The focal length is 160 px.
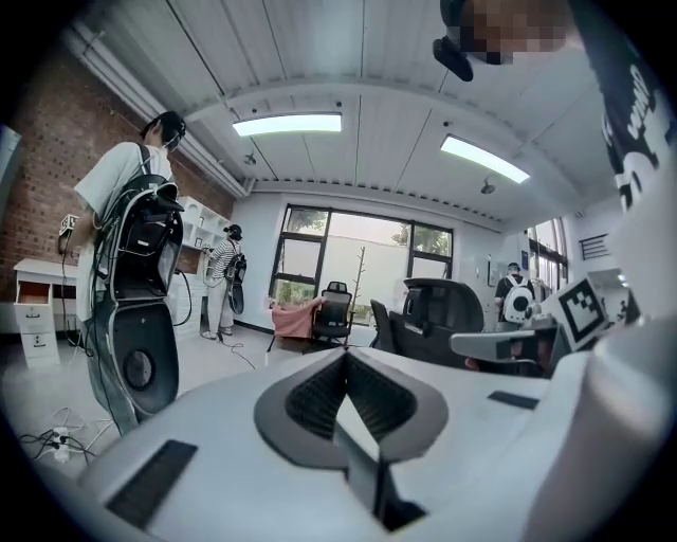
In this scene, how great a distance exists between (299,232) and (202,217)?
1.860 metres

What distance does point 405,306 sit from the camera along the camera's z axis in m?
0.520

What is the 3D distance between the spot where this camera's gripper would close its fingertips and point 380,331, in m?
1.592

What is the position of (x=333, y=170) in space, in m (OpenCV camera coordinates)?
(-0.133, -1.746, 2.529)

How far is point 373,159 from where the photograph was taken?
6.957 feet

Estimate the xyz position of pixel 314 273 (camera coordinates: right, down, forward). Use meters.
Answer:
(-0.530, 0.064, 3.139)

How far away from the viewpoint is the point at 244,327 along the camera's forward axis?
273.0cm

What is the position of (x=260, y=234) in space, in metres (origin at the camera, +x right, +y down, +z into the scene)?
(-1.641, -0.734, 3.007)

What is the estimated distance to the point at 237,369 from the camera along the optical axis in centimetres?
140.4

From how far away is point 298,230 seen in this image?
3.272 m

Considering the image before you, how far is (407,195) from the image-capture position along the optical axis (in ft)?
9.364

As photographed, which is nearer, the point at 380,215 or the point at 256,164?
the point at 256,164

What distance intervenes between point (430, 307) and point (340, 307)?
2.267 meters

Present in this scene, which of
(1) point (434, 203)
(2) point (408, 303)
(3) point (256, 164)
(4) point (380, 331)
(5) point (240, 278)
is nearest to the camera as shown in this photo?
(2) point (408, 303)

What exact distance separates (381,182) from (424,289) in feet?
9.093

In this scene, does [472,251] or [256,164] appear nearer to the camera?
[256,164]

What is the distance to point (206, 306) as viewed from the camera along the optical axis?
2.482 metres

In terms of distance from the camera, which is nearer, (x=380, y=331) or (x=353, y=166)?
(x=380, y=331)

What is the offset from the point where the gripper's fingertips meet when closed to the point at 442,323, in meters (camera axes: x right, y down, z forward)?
(0.313, 0.115, 0.333)

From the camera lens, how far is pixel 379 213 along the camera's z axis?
124.99 inches

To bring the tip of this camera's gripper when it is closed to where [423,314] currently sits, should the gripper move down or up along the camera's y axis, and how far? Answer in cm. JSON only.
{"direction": "down", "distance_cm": 9.4}

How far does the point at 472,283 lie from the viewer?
2.382m

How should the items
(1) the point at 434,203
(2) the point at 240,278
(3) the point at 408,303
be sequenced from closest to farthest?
1. (3) the point at 408,303
2. (2) the point at 240,278
3. (1) the point at 434,203

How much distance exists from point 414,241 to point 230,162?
4026mm

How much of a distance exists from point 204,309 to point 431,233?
16.034 feet

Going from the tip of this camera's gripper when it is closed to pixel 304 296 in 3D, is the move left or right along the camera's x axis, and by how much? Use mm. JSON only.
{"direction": "left", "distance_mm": 747}

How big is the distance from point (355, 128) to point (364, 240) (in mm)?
1986
